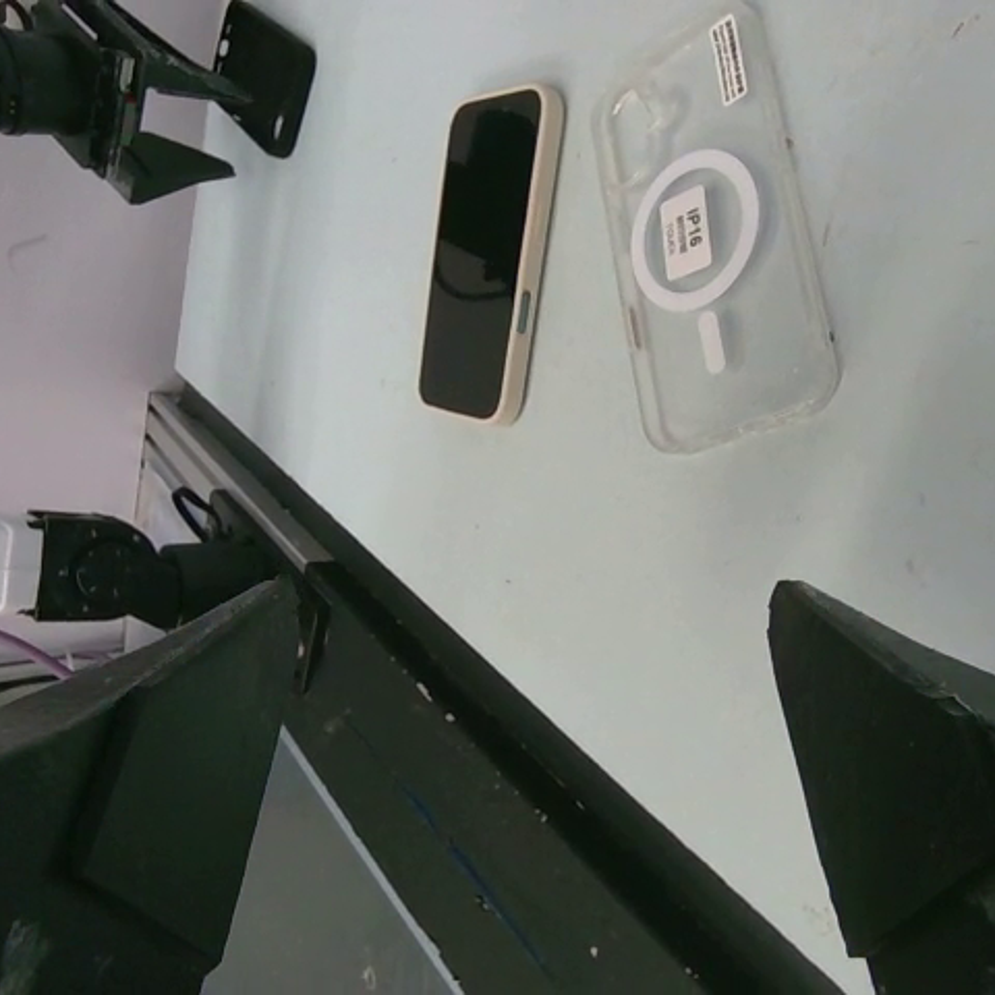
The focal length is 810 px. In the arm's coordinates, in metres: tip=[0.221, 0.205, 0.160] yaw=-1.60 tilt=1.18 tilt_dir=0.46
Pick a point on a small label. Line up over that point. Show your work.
Small label: pixel (685, 218)
Where the gripper would land: (898, 577)
Offset right in the image ~ -0.067 m
Offset up in the image ~ 0.128 m
Image right, in the arm's axes = (cos(yaw), sin(yaw)) = (cos(-1.60), sin(-1.60)) = (-0.029, -1.000)
Image up, in the arm's axes = (-sin(yaw), cos(yaw)) = (1.000, -0.029)
Move = offset right * image right + offset up * image up = -0.067 * (-0.029, -1.000) + 0.128 * (1.000, -0.029) = (0.130, 0.063) m
Target = tip + move = (0.221, 0.205) + (0.130, 0.063) = (0.351, 0.268) m
Distance to move = sqrt(0.130**2 + 0.063**2) = 0.144 m
Lined up before the move (within 0.02 m)? 0.144 >= 0.02, so no
